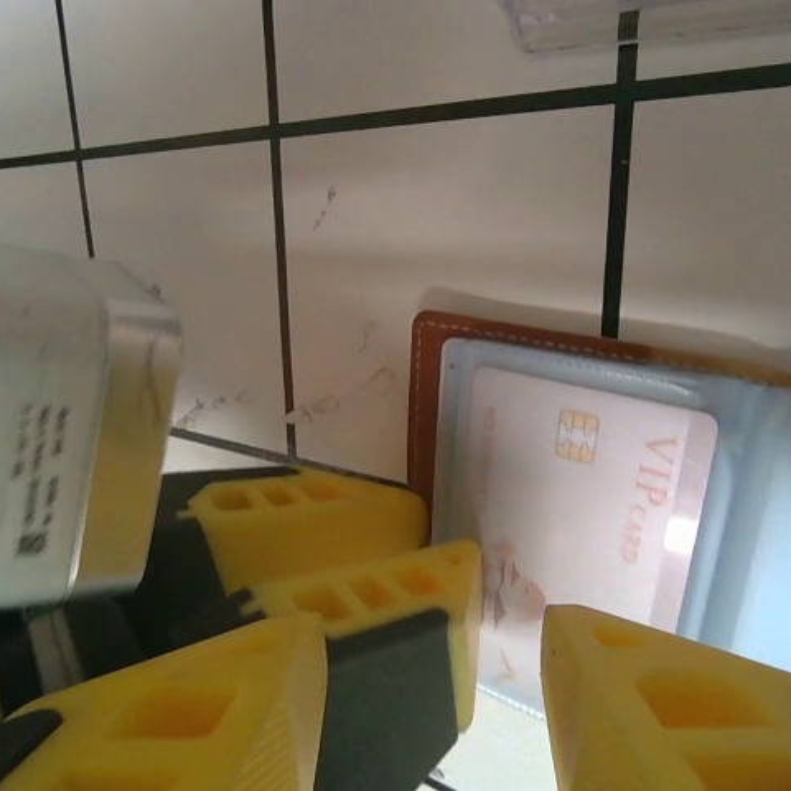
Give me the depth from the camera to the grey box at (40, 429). About 7.8 centimeters.
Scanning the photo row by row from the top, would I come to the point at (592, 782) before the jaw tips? No.
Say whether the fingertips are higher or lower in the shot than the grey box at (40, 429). Lower.
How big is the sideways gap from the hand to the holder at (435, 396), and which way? Right: 0.2 centimeters.
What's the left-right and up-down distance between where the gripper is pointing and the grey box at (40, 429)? Left: 4.8 centimeters, then up: 3.4 centimeters.
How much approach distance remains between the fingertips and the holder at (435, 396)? About 8.9 centimeters.
